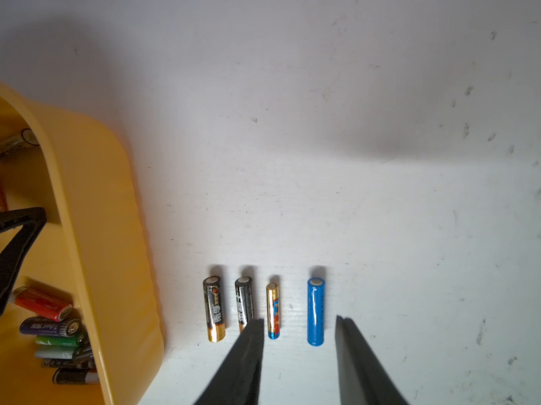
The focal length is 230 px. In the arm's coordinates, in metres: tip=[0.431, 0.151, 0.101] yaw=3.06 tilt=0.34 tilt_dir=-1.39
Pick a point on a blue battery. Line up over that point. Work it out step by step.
Blue battery: pixel (315, 283)
Going straight down, the gripper lands at: (306, 254)
Offset right in the picture ≈ 0.008 m
Offset up in the picture ≈ -0.018 m
Picture right, in the arm's axes = (cos(yaw), sin(yaw)) = (cos(3.06), sin(3.06)) = (-0.997, 0.082)
Picture up, in the arm's axes = (-sin(yaw), cos(yaw)) = (-0.082, -0.997)
Move = offset right * picture right + offset up * picture up = 0.008 * (-0.997, 0.082) + (-0.018) * (-0.082, -0.997) = (-0.007, 0.019) m
Goal = tip + move = (0.431, 0.151) + (-0.007, 0.019) = (0.424, 0.170) m
Length of the move = sqrt((-0.007)^2 + 0.019^2) = 0.02025 m
Lined up to begin with (within 0.02 m)? 0.02025 >= 0.02, so no
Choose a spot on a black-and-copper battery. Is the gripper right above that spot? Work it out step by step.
Black-and-copper battery: pixel (212, 281)
Going straight down, the gripper lands at: (306, 254)
Offset right in the picture ≈ -0.076 m
Offset up in the picture ≈ -0.021 m
Picture right, in the arm's axes = (cos(yaw), sin(yaw)) = (cos(3.06), sin(3.06)) = (-0.997, 0.082)
Picture up, in the arm's axes = (-sin(yaw), cos(yaw)) = (-0.082, -0.997)
Move = offset right * picture right + offset up * picture up = -0.076 * (-0.997, 0.082) + (-0.021) * (-0.082, -0.997) = (0.077, 0.015) m
Goal = tip + move = (0.431, 0.151) + (0.077, 0.015) = (0.508, 0.166) m
Length of the move = sqrt(0.077^2 + 0.015^2) = 0.078 m
Lined up (within 0.02 m)? 0.078 >= 0.02, so no
